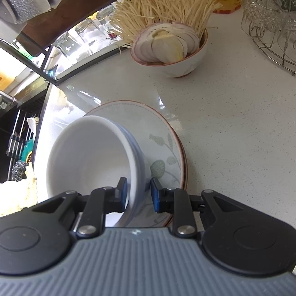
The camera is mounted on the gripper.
In this image, the depth of the spot at pixel (x=51, y=13) is roughly 0.260 m.
The spot at pixel (x=68, y=31) lies at roughly 0.324 m from the camera.
The depth of the spot at pixel (x=30, y=121) is 0.489 m.
The spot at pixel (x=231, y=25) is at a depth of 0.245 m.
